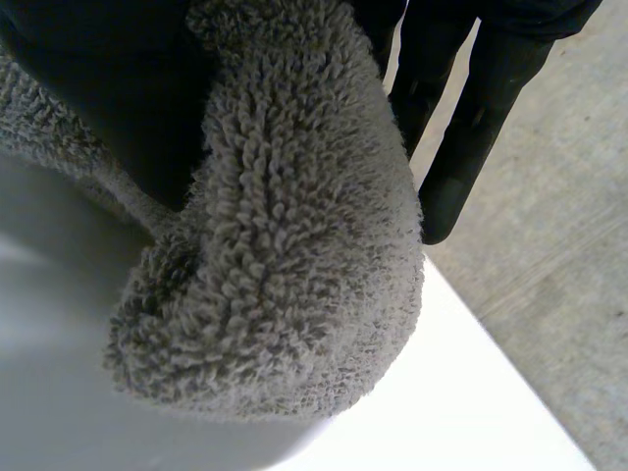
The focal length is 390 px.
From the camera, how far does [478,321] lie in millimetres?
602

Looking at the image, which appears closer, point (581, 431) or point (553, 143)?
point (581, 431)

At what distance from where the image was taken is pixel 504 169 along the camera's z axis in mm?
628

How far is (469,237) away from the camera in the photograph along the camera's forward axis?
638 mm

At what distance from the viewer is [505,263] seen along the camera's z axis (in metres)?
0.597

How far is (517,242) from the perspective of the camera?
593 millimetres

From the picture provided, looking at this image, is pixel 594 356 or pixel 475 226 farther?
pixel 475 226

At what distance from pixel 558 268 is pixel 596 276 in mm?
45

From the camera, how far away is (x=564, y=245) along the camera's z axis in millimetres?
556

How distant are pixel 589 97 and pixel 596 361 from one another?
0.384 m

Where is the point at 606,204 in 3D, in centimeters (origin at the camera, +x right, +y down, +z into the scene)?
(41.6, -3.9, 53.7)

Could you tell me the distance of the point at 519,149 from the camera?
2.038 ft

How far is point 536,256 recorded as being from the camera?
1.886ft

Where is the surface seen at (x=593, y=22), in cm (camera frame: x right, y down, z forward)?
(44.0, -32.8, 59.7)

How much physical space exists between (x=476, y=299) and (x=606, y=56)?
41.6cm

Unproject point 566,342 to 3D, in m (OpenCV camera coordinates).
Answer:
(0.354, 0.153, 0.530)

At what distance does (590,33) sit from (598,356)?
0.486 meters

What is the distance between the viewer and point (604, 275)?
0.521 meters

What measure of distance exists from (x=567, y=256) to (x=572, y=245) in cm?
1.7

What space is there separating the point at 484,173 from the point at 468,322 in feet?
0.862
